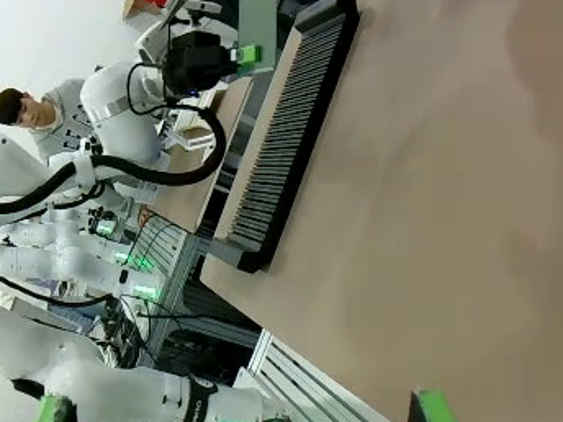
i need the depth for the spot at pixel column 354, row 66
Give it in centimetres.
Looking through the camera, the spot at pixel column 354, row 66 is about 87.2 cm away.
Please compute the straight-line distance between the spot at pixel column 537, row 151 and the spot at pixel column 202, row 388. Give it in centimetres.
The distance of the spot at pixel column 537, row 151 from the spot at pixel column 202, row 388 is about 74.2 cm.
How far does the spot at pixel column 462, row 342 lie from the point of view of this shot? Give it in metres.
The depth of the spot at pixel column 462, row 342 is 0.474 m.
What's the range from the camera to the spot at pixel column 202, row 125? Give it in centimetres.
In this image, the depth of the spot at pixel column 202, row 125 is roughly 232.8 cm.
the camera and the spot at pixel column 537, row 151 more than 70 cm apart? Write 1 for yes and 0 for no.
0
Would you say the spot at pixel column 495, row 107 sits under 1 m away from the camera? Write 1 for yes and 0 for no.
1
